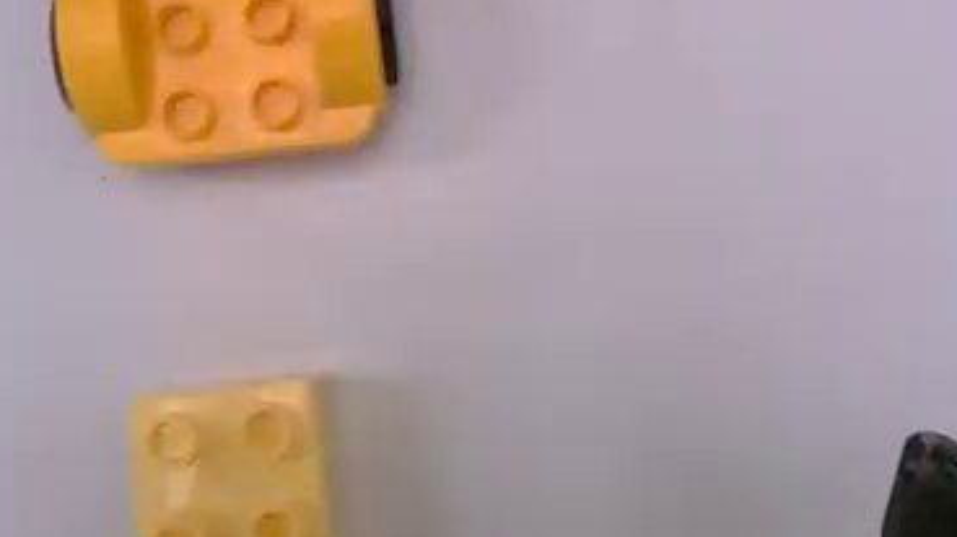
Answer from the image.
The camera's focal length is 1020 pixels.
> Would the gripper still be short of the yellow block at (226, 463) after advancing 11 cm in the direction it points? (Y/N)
N.
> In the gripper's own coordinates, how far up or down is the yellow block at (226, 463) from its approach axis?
5.6 cm down.
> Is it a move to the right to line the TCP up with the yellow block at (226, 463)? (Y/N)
N.
